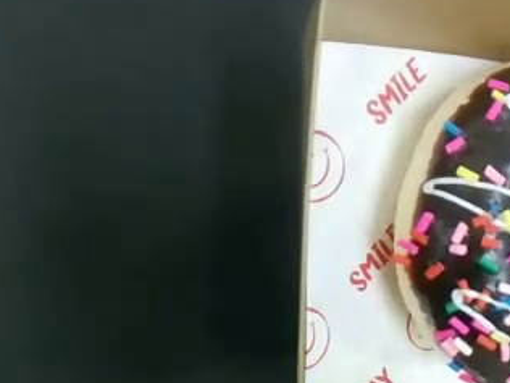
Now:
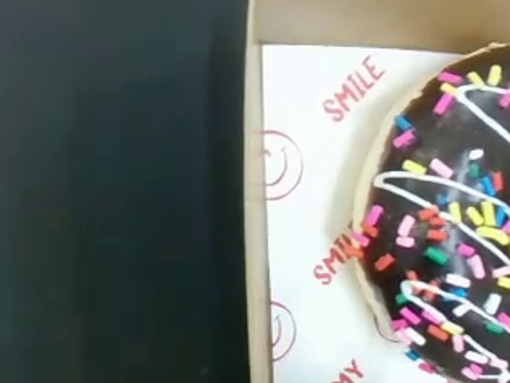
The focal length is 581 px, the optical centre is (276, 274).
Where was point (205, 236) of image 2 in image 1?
[72, 53]
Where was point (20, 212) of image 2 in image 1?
out of view
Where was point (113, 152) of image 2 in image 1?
out of view
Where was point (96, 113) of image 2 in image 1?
out of view
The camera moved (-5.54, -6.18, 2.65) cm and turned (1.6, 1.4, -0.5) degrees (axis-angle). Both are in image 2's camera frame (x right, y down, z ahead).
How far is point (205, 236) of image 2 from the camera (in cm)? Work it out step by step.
In image 1: (72, 53)
Lens distortion: too large to triangulate
Estimated depth ≈ 15.7 cm
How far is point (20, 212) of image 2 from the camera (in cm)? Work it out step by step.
In image 1: out of view, so can't triangulate
Estimated depth ≈ 14.3 cm
